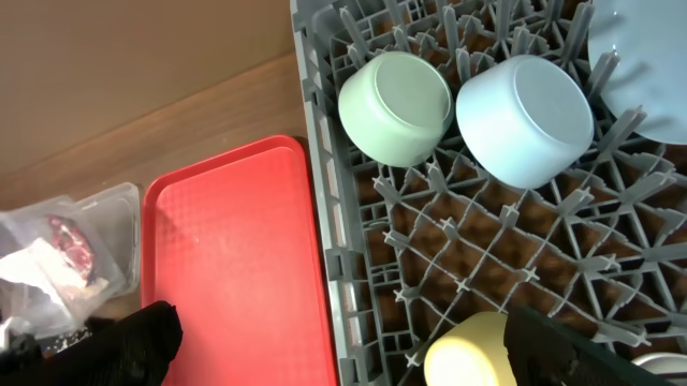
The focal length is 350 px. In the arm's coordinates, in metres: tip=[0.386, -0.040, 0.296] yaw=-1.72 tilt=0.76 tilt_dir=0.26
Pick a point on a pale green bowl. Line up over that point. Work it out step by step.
Pale green bowl: pixel (396, 95)
Spot straight below the gripper: (440, 294)
Offset right in the picture ~ -0.020 m
Offset up in the picture ~ 0.178 m
Picture right, in the arm's axes = (cos(yaw), sin(yaw)) = (cos(-1.72), sin(-1.72)) = (-0.149, -0.989)
Picture up, in the arm's axes = (-sin(yaw), cos(yaw)) = (0.989, -0.149)
Move = offset right * picture right + offset up * picture up = -0.020 * (-0.149, -0.989) + 0.178 * (0.989, -0.149) = (0.179, -0.007) m
Target = tip + move = (0.386, -0.040) + (0.179, -0.007) = (0.565, -0.047) m
Distance to move = sqrt(0.179**2 + (-0.007)**2) = 0.179 m
Lined up already (within 0.02 m)? 0.179 >= 0.02, so no
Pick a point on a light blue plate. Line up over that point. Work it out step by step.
Light blue plate: pixel (644, 48)
Spot straight below the gripper: (440, 294)
Offset right in the picture ~ 0.186 m
Offset up in the picture ~ 0.206 m
Picture right, in the arm's axes = (cos(yaw), sin(yaw)) = (cos(-1.72), sin(-1.72)) = (-0.149, -0.989)
Picture up, in the arm's axes = (-sin(yaw), cos(yaw)) = (0.989, -0.149)
Move = offset right * picture right + offset up * picture up = 0.186 * (-0.149, -0.989) + 0.206 * (0.989, -0.149) = (0.176, -0.215) m
Target = tip + move = (0.386, -0.040) + (0.176, -0.215) = (0.562, -0.255) m
Distance to move = sqrt(0.176**2 + (-0.215)**2) = 0.278 m
Lined up already (within 0.02 m)? 0.278 >= 0.02, so no
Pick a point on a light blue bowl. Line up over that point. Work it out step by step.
Light blue bowl: pixel (524, 118)
Spot straight below the gripper: (440, 294)
Offset right in the picture ~ 0.080 m
Offset up in the picture ~ 0.132 m
Picture right, in the arm's axes = (cos(yaw), sin(yaw)) = (cos(-1.72), sin(-1.72)) = (-0.149, -0.989)
Picture up, in the arm's axes = (-sin(yaw), cos(yaw)) = (0.989, -0.149)
Move = offset right * picture right + offset up * picture up = 0.080 * (-0.149, -0.989) + 0.132 * (0.989, -0.149) = (0.119, -0.099) m
Target = tip + move = (0.386, -0.040) + (0.119, -0.099) = (0.505, -0.139) m
Distance to move = sqrt(0.119**2 + (-0.099)**2) = 0.155 m
Lined up already (within 0.02 m)? 0.155 >= 0.02, so no
